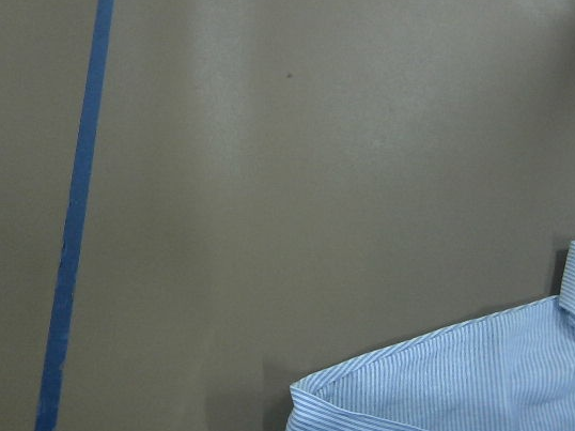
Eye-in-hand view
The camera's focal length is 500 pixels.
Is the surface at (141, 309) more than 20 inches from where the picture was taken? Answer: no
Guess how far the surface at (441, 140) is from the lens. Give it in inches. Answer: 12.9 inches
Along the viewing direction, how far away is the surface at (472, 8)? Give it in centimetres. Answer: 36.6 centimetres
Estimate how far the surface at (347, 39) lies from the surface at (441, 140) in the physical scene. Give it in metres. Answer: 0.093 metres
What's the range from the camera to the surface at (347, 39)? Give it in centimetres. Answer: 33.9 centimetres
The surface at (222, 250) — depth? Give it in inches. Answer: 11.1 inches
